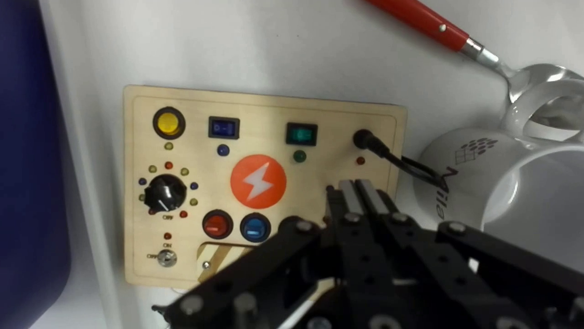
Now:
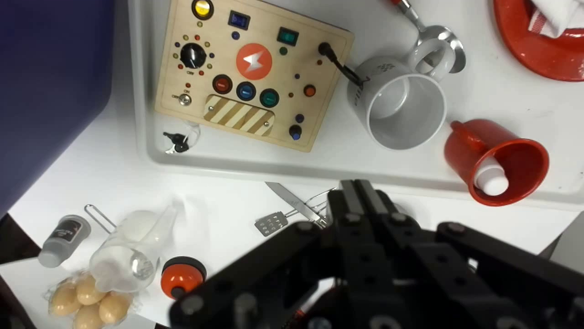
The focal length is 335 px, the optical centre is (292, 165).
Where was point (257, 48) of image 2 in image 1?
[259, 161]
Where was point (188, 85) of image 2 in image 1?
[167, 235]
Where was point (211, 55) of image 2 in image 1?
[194, 185]
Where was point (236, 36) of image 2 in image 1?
[224, 151]
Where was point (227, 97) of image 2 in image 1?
[228, 242]
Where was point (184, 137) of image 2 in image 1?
hidden
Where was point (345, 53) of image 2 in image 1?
[398, 139]
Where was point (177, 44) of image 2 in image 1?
[142, 180]
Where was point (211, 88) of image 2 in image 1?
[202, 234]
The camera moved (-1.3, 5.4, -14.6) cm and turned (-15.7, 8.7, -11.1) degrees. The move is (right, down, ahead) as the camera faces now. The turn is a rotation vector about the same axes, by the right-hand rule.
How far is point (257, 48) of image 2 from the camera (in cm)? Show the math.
Same point in image 1: (259, 161)
Lens distortion: small
Corrected for the turn = (259, 161) rotated by (15.7, -8.7, 11.1) degrees = (215, 53)
Parallax in x = 215 − 257 = -42 px
Pixels from centre = 215 − 292 = -77 px
Depth = (focal length × move right − pixels from centre × move ahead) / parallax = (335 × (-1.3) − (-77) × (-14.6)) / (-42) = (-435.5 − 1124.2) / (-42) = -1559.7 / (-42) = 37.1 cm
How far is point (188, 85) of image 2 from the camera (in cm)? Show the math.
Same point in image 1: (167, 235)
Lens distortion: small
Corrected for the turn = (167, 235) rotated by (15.7, -8.7, 11.1) degrees = (104, 112)
Parallax in x = 104 − 188 = -84 px
Pixels from centre = 104 − 292 = -188 px
Depth = (focal length × move right − pixels from centre × move ahead) / parallax = (335 × (-1.3) − (-188) × (-14.6)) / (-84) = (-435.5 − 2744.8) / (-84) = -3180.3 / (-84) = 37.9 cm
